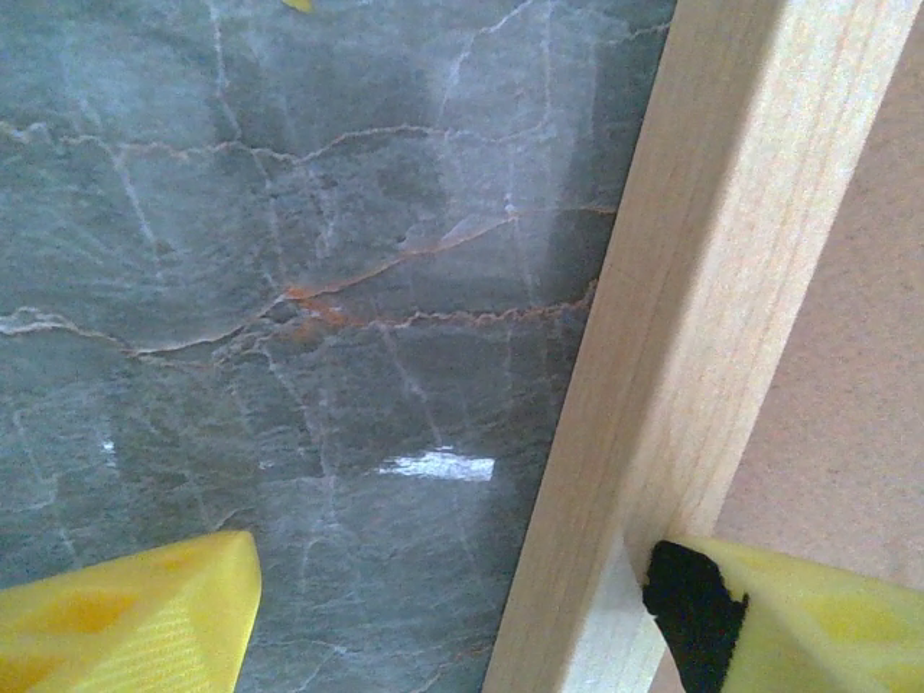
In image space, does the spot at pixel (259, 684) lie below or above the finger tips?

In the image, the spot at pixel (259, 684) is below the finger tips.

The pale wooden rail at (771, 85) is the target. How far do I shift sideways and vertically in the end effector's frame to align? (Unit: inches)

Go 1.4 in to the right and 2.8 in up.

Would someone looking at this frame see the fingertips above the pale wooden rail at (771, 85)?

No.

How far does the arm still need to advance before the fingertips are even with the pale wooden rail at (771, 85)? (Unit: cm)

Approximately 0.6 cm.

